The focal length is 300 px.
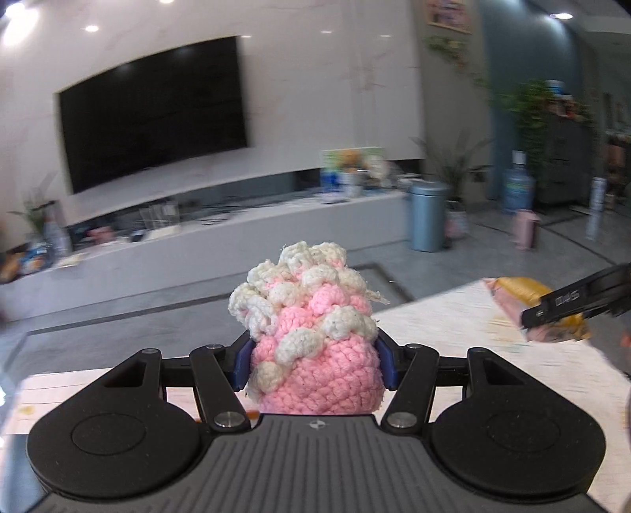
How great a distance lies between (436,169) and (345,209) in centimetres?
84.8

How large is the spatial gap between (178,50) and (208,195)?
2.904 feet

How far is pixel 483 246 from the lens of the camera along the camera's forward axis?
1.59 metres

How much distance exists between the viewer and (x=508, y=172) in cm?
199.7

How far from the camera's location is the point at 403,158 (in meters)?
1.81

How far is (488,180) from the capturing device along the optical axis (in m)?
2.06

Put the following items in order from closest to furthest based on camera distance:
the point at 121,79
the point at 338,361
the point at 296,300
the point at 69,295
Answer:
the point at 338,361, the point at 296,300, the point at 121,79, the point at 69,295

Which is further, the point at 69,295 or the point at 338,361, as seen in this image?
the point at 69,295

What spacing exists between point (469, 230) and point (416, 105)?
91.6cm

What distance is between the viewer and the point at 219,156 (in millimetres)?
1536

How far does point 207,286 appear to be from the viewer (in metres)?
1.50

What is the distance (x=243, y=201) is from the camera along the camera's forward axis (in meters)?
1.69

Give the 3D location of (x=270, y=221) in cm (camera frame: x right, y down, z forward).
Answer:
(-23.7, -22.8, 152.2)

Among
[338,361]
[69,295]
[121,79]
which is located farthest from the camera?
[69,295]

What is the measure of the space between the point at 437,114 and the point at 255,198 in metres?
1.38

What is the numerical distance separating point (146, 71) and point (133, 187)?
0.69 metres

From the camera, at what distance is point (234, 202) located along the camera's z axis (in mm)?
1678

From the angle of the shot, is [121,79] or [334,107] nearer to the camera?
[121,79]

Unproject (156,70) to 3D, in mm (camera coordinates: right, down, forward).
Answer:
(-850, -1038, 1146)

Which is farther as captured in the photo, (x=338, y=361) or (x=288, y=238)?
(x=288, y=238)

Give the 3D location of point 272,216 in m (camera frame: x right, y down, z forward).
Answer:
(-0.227, -0.254, 1.519)

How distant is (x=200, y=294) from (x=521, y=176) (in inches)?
96.31

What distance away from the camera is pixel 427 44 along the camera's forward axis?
4.946ft
